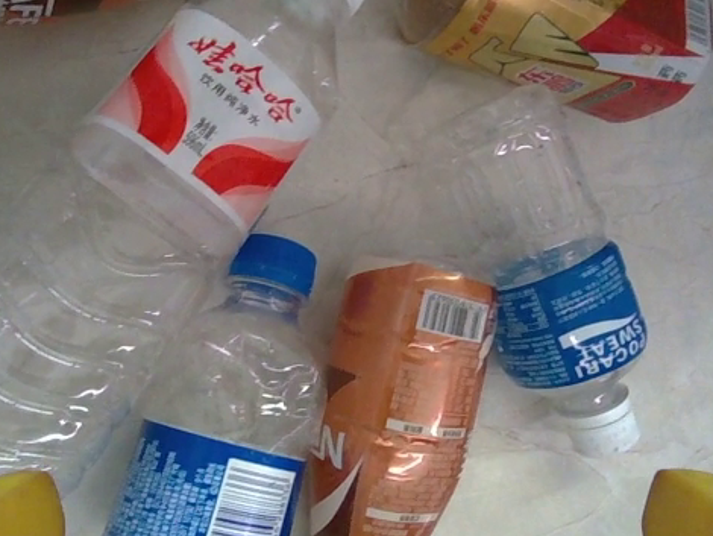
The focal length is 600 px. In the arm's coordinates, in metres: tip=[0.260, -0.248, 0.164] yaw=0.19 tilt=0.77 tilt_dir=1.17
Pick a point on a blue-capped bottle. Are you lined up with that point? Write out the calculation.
Blue-capped bottle: at (228, 466)
Spot straight below the gripper: (202, 446)
Error right in the image: about 0.007 m
Error up in the image: about -0.005 m
Image right, in the arm's axes = (cos(yaw), sin(yaw)) = (cos(0.19), sin(0.19)) = (0.982, 0.189)
Image up, in the arm's axes = (-sin(yaw), cos(yaw)) = (-0.189, 0.982)
Move = error right * image right + error up * image up = 0.007 * (0.982, 0.189) + (-0.005) * (-0.189, 0.982) = (0.008, -0.004) m
Goal = tip + move = (0.260, -0.248) + (0.008, -0.004) = (0.268, -0.252) m
Distance to move = sqrt(0.008^2 + (-0.004)^2) = 0.009 m
Lined up (within 0.02 m)? 0.009 < 0.02, so yes
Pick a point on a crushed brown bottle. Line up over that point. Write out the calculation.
Crushed brown bottle: at (402, 421)
Spot straight below the gripper: (202, 446)
Error right in the image: about 0.065 m
Error up in the image: about 0.005 m
Image right, in the arm's axes = (cos(yaw), sin(yaw)) = (cos(0.19), sin(0.19)) = (0.982, 0.189)
Image up, in the arm's axes = (-sin(yaw), cos(yaw)) = (-0.189, 0.982)
Move = error right * image right + error up * image up = 0.065 * (0.982, 0.189) + 0.005 * (-0.189, 0.982) = (0.063, 0.017) m
Goal = tip + move = (0.260, -0.248) + (0.063, 0.017) = (0.323, -0.231) m
Distance to move = sqrt(0.063^2 + 0.017^2) = 0.065 m
Lined up to begin with (within 0.02 m)? 0.065 >= 0.02, so no
